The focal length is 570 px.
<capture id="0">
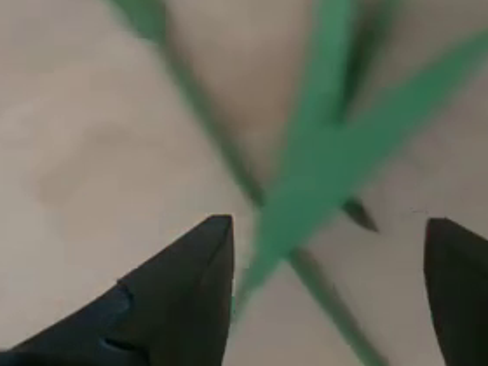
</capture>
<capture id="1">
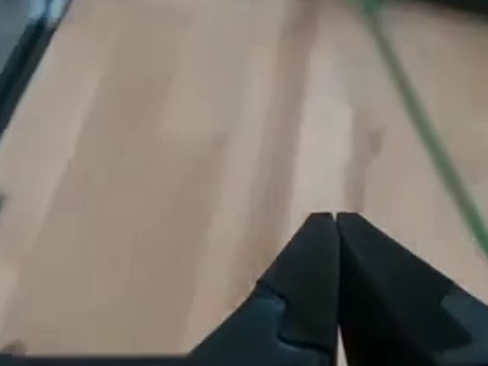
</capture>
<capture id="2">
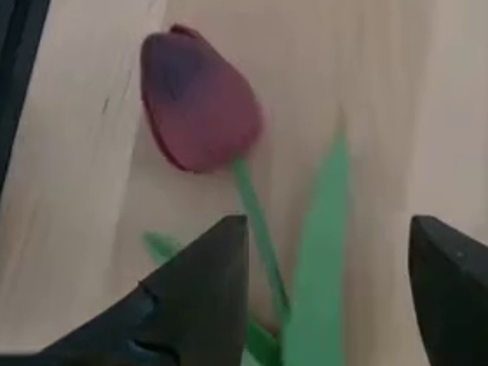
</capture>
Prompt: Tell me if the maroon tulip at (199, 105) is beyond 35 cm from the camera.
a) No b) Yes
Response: a) No

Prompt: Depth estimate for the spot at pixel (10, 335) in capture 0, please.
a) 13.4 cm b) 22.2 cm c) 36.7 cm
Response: b) 22.2 cm

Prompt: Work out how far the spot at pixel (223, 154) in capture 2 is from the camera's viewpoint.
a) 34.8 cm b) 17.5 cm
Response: b) 17.5 cm

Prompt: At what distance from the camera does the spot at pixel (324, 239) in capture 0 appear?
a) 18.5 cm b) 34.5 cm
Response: a) 18.5 cm

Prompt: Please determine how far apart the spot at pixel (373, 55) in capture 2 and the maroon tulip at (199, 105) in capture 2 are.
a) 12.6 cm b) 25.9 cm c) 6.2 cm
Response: c) 6.2 cm

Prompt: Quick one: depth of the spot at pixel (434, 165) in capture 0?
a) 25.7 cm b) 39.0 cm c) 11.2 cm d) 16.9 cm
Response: d) 16.9 cm

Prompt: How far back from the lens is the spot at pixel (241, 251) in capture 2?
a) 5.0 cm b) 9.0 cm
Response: b) 9.0 cm

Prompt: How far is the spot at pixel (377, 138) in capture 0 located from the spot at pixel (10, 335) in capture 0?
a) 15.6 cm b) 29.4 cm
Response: a) 15.6 cm

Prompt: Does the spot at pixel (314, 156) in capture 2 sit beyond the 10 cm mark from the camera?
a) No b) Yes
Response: b) Yes

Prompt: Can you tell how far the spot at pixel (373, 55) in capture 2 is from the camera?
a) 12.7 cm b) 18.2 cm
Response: b) 18.2 cm

